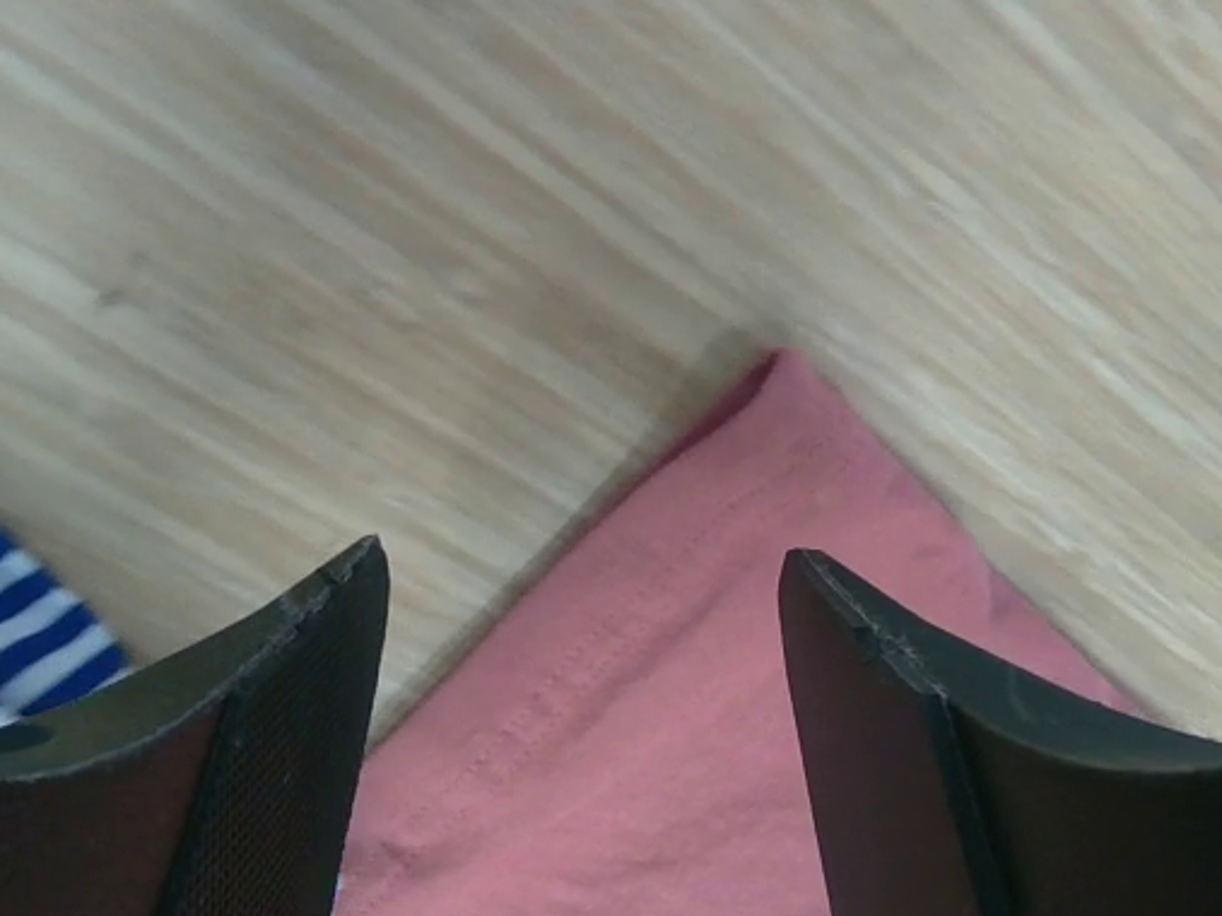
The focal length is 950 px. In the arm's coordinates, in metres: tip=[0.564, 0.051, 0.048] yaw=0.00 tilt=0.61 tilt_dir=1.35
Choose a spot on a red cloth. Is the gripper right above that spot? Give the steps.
Red cloth: pixel (586, 832)
Where the gripper would land: (568, 496)
Offset right in the image ≈ 0.004 m
Offset up in the image ≈ -0.078 m
Image right, in the arm's axes = (cos(yaw), sin(yaw)) = (cos(0.00), sin(0.00)) = (1.000, 0.000)
Image up, in the arm's axes = (-sin(yaw), cos(yaw)) = (0.000, 1.000)
Move = offset right · image right + offset up · image up = 0.004 · (1.000, 0.000) + (-0.078) · (0.000, 1.000) = (0.004, -0.078) m
Goal = tip + move = (0.564, 0.051) + (0.004, -0.078) = (0.568, -0.027) m
Distance to move = √(0.004² + (-0.078)²) = 0.078 m
Lined up (within 0.02 m)? 0.078 ≥ 0.02, so no
